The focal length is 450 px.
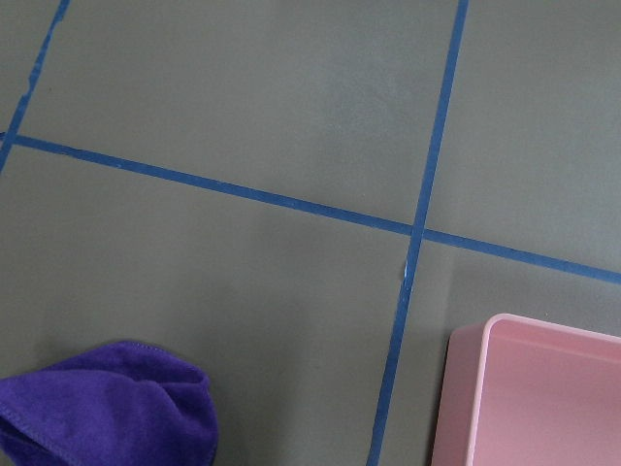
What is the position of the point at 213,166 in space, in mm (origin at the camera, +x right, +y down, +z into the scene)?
(-93, -62, 429)

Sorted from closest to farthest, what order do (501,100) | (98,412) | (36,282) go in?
(98,412)
(36,282)
(501,100)

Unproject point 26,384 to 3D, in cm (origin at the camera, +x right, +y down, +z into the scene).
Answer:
(-21.5, 11.6, 33.7)

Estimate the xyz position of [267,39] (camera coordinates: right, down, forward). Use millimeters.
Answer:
(-45, -195, 455)

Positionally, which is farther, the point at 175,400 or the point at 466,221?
the point at 466,221

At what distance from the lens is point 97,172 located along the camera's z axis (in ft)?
1.40

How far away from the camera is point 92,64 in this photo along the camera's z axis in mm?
449

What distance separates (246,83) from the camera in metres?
0.45

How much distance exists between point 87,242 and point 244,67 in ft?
0.74

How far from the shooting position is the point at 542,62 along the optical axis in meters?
0.45

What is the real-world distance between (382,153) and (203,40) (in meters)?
0.22

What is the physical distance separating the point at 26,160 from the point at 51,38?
0.13 meters

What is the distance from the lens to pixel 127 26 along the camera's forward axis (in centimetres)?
45.8

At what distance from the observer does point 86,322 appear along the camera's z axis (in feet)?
1.31

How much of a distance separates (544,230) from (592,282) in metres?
0.06

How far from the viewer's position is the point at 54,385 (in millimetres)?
345

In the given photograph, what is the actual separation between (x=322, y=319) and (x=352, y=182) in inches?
5.19

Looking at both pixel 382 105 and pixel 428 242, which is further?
pixel 382 105

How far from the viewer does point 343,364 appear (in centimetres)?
39.3

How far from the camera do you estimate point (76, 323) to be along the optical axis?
15.77 inches

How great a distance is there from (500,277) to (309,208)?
0.19 m

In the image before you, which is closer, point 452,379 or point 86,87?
point 452,379

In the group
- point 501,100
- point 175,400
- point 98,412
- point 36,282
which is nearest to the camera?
point 98,412
